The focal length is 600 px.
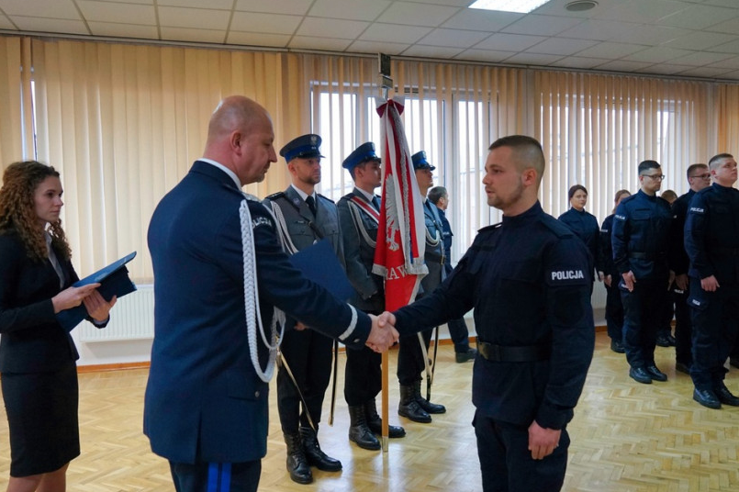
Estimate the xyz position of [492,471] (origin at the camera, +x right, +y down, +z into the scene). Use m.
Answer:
(0.39, 0.71, 1.88)

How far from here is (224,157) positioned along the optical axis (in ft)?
5.47

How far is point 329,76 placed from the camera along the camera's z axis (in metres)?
6.15

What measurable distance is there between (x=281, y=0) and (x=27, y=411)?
3604 mm

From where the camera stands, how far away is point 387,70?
3296 millimetres

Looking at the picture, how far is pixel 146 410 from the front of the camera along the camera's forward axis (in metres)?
1.59

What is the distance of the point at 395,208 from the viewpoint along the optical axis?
335 centimetres

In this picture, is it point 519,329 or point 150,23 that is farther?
point 150,23

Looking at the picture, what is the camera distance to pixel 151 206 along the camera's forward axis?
18.8 feet

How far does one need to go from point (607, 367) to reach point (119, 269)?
14.9ft

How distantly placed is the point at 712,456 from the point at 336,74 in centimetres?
469

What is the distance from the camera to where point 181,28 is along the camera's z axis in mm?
5339

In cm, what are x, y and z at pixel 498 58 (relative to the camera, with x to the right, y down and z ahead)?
(137, -200, 644)

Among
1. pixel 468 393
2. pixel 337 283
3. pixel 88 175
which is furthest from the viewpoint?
pixel 88 175

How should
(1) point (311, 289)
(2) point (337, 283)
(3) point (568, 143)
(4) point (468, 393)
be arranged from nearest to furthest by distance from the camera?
(1) point (311, 289)
(2) point (337, 283)
(4) point (468, 393)
(3) point (568, 143)

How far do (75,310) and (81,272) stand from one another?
3938 mm

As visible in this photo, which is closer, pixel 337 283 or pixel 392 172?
pixel 337 283

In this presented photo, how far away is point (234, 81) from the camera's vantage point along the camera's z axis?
19.4 feet

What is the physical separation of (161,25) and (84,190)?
163 cm

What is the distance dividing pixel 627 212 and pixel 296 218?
10.3ft

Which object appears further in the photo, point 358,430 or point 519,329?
point 358,430

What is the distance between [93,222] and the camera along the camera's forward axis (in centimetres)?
559

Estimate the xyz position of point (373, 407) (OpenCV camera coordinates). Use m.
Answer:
(0.03, 1.04, 3.85)
